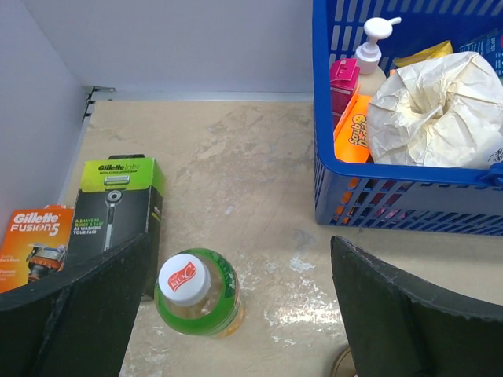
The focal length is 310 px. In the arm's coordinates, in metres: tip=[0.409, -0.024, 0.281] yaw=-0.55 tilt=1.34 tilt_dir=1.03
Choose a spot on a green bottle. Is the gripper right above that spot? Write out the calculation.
Green bottle: pixel (196, 290)
Going straight down, the gripper lands at: (253, 311)
Gap right in the image ≈ -0.028 m
Gap up in the image ≈ -0.015 m (measured parallel to the ground, though from here the point appears above the landing spot)
Image right, in the arm's axes = (cos(yaw), sin(yaw)) = (cos(-0.55), sin(-0.55)) = (0.853, -0.523)
Image up, in the arm's axes = (-sin(yaw), cos(yaw)) = (0.523, 0.853)
Move = gap right × image right + gap up × image up = -0.028 × (0.853, -0.523) + (-0.015) × (0.523, 0.853) = (-0.032, 0.002) m
New position = tip + move = (0.409, -0.024) + (-0.032, 0.002) = (0.377, -0.022) m
Length of the move = √((-0.032)² + 0.002²) = 0.032 m
Lined up (within 0.02 m)? 0.032 ≥ 0.02, so no
